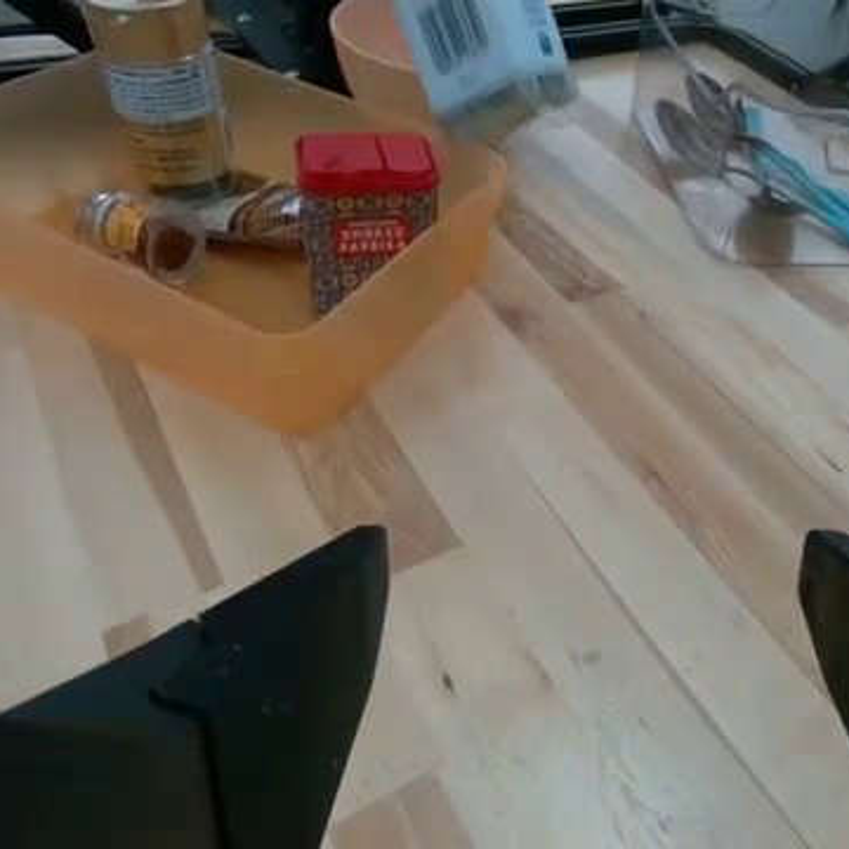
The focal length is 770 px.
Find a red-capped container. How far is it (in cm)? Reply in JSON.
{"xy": [366, 173], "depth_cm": 35.3}
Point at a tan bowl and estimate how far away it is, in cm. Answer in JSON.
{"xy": [376, 62], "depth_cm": 45.5}
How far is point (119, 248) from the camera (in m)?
0.40
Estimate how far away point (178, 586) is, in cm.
29.2
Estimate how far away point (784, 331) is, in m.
0.45
